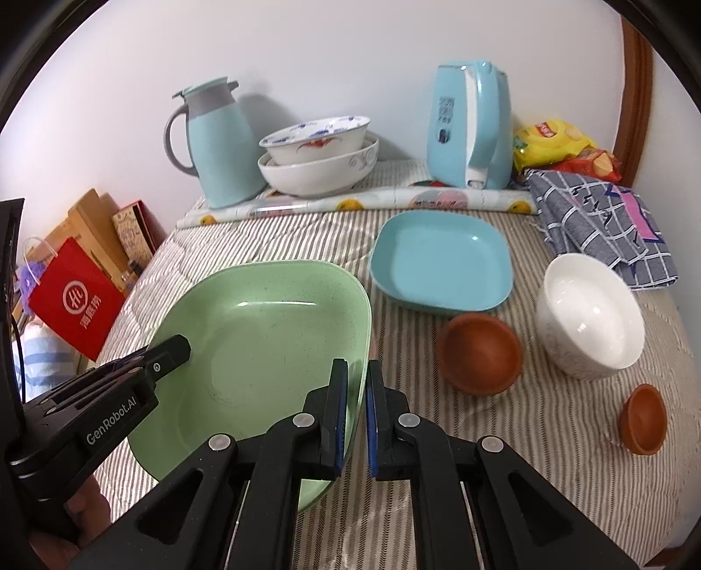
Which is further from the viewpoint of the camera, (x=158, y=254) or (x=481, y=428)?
(x=158, y=254)

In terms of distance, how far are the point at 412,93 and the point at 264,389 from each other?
512mm

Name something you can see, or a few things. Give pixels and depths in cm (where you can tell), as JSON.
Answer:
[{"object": "blue kettle", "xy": [473, 125]}, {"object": "small brown bowl", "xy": [644, 418]}, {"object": "green plate", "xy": [262, 342], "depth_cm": 16.2}, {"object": "teal jug", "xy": [217, 145], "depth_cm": 35.4}, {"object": "large brown bowl", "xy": [479, 353], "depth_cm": 20.8}, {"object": "red paper bag", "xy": [76, 298]}]

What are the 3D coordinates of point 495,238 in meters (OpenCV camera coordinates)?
(0.157, -0.069, 0.271)

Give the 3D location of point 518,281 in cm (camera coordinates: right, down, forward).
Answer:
(18.0, -2.0, 26.1)

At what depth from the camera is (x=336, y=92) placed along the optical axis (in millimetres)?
389

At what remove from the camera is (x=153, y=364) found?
0.114m

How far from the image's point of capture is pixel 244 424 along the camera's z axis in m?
0.132

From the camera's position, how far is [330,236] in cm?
34.4

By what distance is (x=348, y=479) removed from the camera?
168mm

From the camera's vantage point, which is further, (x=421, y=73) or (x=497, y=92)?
(x=421, y=73)

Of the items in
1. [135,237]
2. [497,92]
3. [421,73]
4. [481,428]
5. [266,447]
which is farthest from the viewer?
[135,237]

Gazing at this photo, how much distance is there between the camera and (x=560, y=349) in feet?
0.538

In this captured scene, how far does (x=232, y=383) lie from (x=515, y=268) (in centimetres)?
30.2

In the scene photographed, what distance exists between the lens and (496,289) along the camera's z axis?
24.1cm

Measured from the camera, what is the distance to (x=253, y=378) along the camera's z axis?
0.487 feet

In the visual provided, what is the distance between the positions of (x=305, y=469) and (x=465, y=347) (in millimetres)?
182

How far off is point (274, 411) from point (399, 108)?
0.512 m
